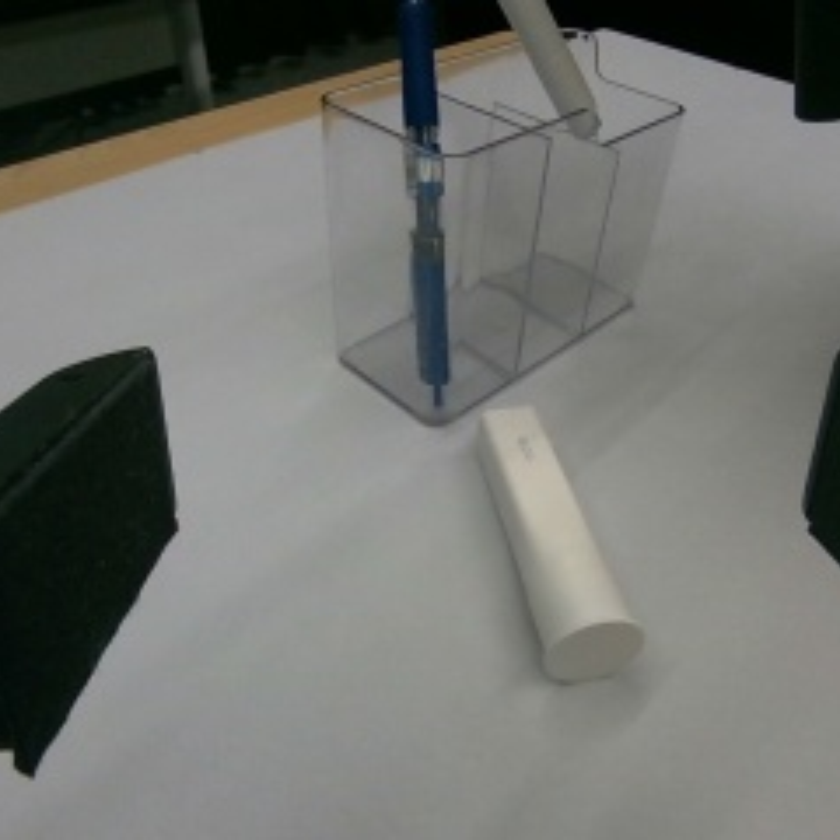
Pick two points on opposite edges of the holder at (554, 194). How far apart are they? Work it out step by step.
Physical span: about 12.2 cm
Opposite edges: (497, 51), (518, 376)
Apparent span = sqrt((518 - 497)^2 + (376 - 51)^2) = 326 px
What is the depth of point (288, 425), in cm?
27.5
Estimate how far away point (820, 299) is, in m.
0.35
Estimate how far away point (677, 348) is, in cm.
31.7
